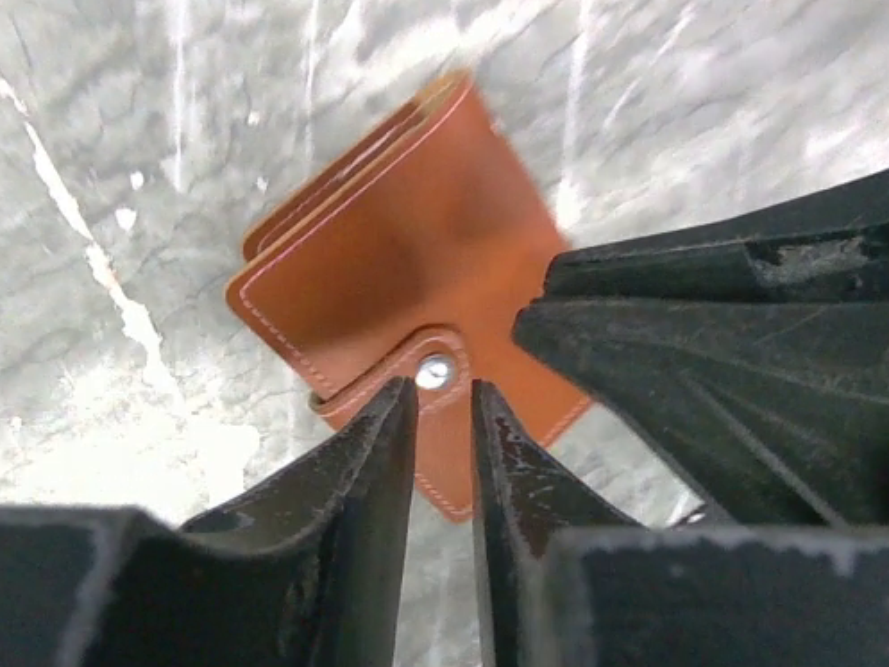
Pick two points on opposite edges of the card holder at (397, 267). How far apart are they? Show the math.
Real size ≈ 7.9 cm
Edges: (315, 408), (550, 217)
Size in the image = √((550 - 315)² + (408 - 217)²) = 303 px
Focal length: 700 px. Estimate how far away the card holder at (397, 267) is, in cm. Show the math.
Depth = focal length · real size / size in the image = 700 · 7.9 / 303 = 18.3 cm
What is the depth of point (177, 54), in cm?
14.9
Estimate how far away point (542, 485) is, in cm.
9.3
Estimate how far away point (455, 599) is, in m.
0.241
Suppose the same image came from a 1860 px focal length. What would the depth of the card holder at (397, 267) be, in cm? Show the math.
Depth = focal length · real size / size in the image = 1860 · 7.9 / 303 = 48.5 cm
